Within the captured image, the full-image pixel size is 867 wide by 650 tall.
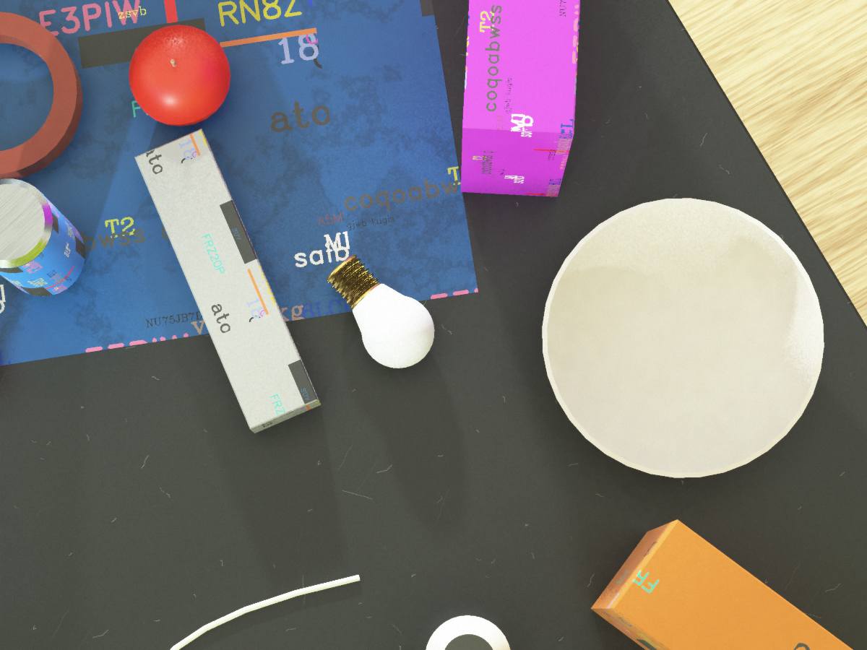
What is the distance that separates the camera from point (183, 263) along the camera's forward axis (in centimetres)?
148.3

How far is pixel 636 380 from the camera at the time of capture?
1505mm

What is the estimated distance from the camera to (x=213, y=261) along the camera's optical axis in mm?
1483

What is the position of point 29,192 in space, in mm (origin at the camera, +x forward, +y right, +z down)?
(1390, -235, -77)

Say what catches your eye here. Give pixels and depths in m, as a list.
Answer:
- box [227, 281]: 1.481 m
- bulb [384, 315]: 1.471 m

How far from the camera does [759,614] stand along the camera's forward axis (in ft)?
4.24

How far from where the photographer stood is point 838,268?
2458 millimetres

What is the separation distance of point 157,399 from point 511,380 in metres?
0.22

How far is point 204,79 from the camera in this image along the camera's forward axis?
1.48 meters

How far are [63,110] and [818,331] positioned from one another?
493 millimetres

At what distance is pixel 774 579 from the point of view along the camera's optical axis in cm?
149.3

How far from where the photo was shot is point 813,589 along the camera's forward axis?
58.75 inches

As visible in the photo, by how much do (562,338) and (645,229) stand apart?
8.6 cm

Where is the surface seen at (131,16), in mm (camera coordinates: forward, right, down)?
(1539, -195, -199)
